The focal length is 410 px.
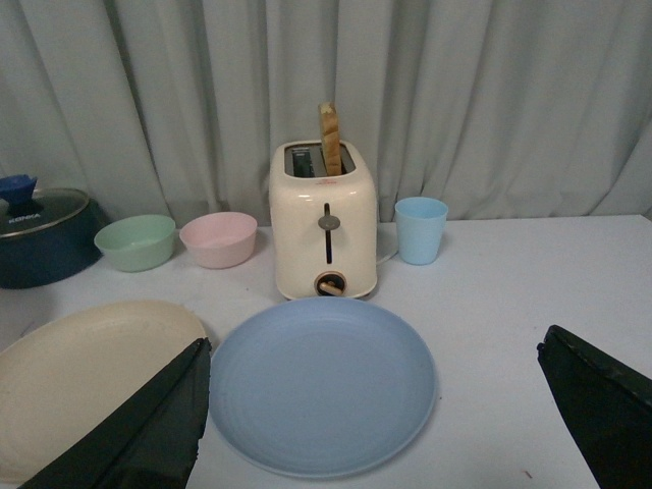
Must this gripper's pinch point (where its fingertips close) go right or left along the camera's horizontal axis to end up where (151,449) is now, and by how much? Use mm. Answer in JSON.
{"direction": "left", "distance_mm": 42}

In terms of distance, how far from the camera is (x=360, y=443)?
357 millimetres

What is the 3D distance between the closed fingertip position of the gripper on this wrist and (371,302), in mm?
447

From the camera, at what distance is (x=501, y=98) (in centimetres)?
61.1

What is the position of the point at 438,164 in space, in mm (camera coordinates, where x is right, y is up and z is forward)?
(181, 138, 655)

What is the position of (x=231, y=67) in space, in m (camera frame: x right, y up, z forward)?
(-0.132, 0.252, 0.560)

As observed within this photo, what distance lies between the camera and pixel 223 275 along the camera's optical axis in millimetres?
603

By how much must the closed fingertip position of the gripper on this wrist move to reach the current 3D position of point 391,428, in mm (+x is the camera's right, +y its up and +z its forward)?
(51, -140, 267)

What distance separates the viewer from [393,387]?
40.8cm

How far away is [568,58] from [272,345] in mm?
569

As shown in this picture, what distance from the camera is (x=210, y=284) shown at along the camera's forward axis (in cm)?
58.6

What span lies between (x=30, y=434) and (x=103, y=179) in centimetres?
41.1

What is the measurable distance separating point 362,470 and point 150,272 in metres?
0.441

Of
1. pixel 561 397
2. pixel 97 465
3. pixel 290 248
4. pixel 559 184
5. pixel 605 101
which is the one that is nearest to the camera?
pixel 97 465

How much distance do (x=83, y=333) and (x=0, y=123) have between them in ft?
1.214

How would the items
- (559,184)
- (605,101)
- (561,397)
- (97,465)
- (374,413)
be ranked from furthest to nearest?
(559,184) → (605,101) → (374,413) → (561,397) → (97,465)

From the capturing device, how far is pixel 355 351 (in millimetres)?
453

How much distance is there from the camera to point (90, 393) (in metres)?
0.414

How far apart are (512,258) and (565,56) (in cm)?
29.7

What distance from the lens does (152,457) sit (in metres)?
0.078

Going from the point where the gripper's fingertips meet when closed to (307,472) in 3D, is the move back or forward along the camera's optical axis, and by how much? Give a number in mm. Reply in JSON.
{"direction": "forward", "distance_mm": 232}

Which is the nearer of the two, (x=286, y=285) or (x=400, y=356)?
(x=400, y=356)

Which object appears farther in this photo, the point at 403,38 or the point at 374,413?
the point at 403,38

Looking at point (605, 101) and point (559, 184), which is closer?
point (605, 101)

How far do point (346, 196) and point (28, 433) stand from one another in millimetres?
389

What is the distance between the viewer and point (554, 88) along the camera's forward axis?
0.596 metres

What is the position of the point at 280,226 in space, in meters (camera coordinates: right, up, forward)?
(-0.054, 0.027, 0.477)
